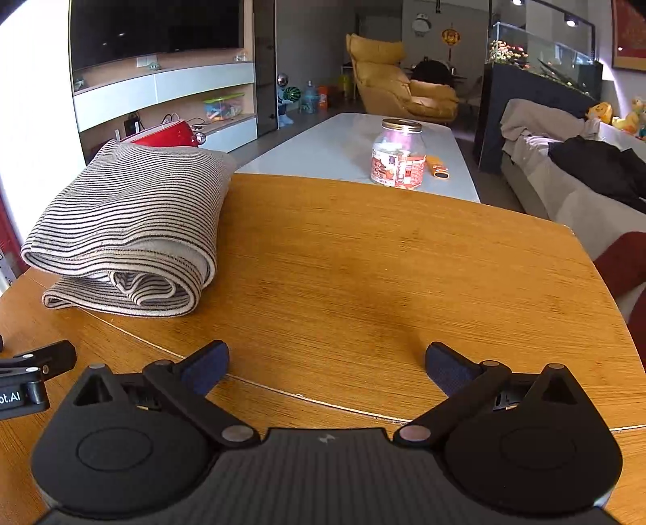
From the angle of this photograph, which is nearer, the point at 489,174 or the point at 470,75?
the point at 489,174

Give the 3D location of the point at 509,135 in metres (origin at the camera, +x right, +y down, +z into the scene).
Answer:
(1.201, -0.908, 1.564)

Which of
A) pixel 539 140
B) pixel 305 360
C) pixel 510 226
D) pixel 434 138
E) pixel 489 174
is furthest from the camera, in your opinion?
pixel 489 174

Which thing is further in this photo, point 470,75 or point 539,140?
point 470,75

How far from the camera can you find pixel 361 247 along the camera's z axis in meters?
0.237

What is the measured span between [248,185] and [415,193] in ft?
0.632

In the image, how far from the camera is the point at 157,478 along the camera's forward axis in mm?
39

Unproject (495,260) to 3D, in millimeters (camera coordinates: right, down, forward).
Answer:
(143, -12, 227)

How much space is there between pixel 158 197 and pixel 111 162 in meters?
0.111

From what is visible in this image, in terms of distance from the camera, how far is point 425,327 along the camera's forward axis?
173 mm

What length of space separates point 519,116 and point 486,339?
2.094 m

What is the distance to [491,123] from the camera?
1794 millimetres

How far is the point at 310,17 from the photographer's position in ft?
10.080

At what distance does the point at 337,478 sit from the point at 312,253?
194 millimetres

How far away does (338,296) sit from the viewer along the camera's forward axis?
194 mm

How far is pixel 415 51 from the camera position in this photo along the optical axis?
173.39 inches

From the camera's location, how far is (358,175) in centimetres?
68.6

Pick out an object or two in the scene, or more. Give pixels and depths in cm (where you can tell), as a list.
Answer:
- white low table [347,145]: 90.1 cm
- glass jar [398,160]
